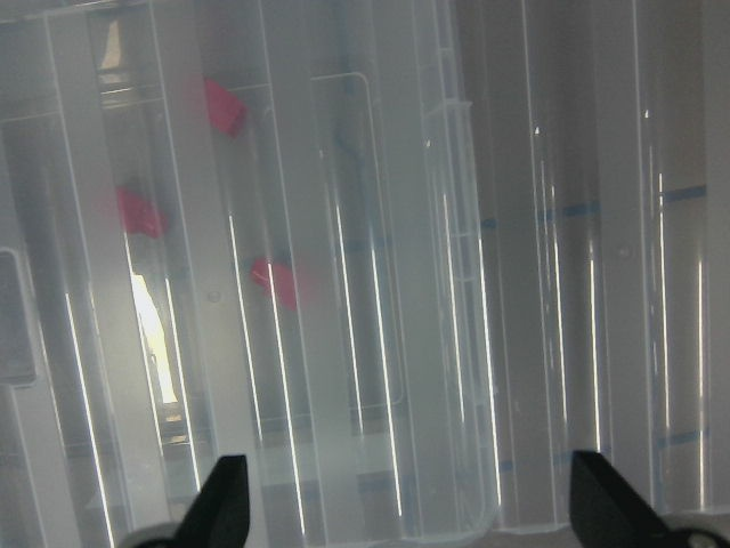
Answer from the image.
> How far are the surface at (575, 491) and the surface at (618, 529) from each other? In mm, please.
27
> How far are the surface at (589, 458) and the surface at (168, 531) from each other? In mm, please.
429
> How far are the surface at (564, 529) and the surface at (238, 477) from each other? In mm, please.
506
> Does the gap between the lens and the surface at (632, 506) exceed 55 millimeters?
yes
> What's the distance to the surface at (238, 477) from the camera position? In mm, please.
135
> In this picture, how far from the camera is the surface at (575, 491)? In mm, please.
144
> I want to know how far the surface at (168, 531) is from the camera. In mm, please.
453
